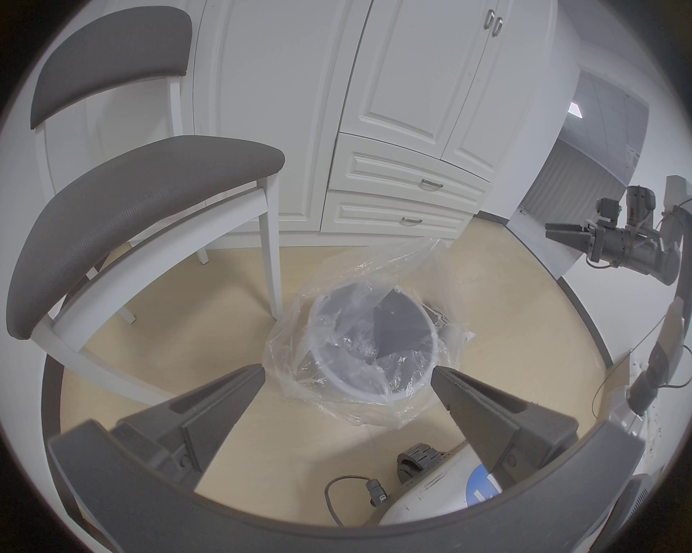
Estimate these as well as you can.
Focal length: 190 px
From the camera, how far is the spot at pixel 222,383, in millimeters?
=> 65 mm
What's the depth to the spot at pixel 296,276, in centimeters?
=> 64.9 cm
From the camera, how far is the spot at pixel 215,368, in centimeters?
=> 38.3 cm
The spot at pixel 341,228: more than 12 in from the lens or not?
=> Yes
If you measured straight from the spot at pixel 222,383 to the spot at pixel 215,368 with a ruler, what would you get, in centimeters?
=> 46.1 cm
